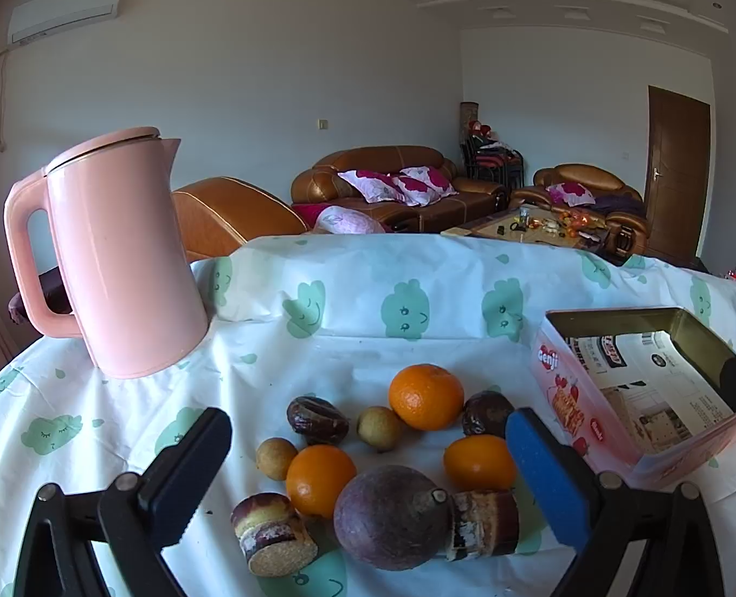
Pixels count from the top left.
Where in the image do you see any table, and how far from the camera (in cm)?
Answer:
[388, 349], 27.5 cm
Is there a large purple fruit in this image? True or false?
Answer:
true
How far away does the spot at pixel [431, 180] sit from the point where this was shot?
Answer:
291.1 cm
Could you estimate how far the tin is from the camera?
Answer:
16.2 cm
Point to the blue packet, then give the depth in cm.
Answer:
blue packet not visible
